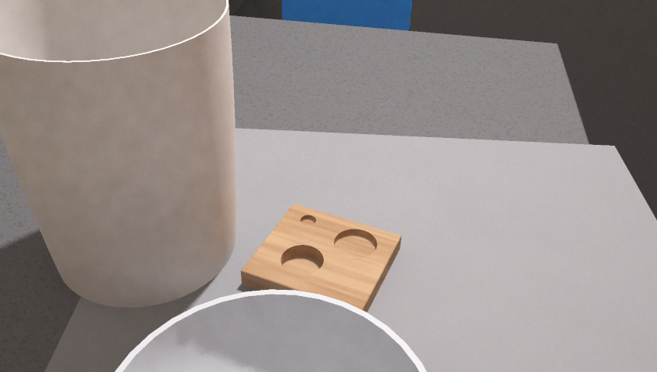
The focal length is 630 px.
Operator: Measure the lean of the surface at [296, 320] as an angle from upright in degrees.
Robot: 20
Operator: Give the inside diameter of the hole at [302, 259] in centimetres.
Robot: 2.6
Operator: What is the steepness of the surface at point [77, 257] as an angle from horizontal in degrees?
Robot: 86
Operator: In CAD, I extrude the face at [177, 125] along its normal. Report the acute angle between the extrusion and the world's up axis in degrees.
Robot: 89
